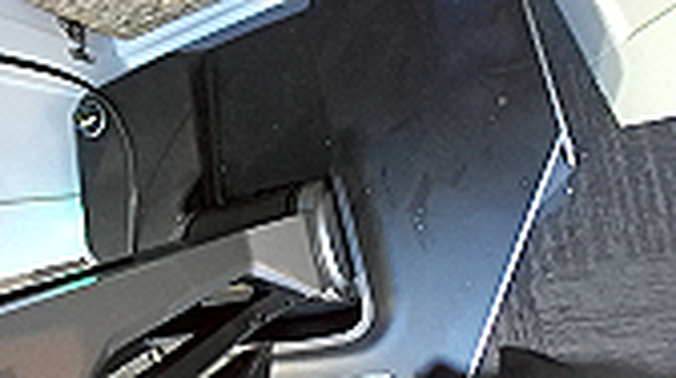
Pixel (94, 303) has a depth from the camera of 0.14m.
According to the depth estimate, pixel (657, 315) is 0.57m from the camera.
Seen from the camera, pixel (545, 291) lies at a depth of 0.62m.
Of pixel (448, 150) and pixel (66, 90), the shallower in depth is pixel (448, 150).
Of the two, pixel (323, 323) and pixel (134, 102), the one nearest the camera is pixel (323, 323).
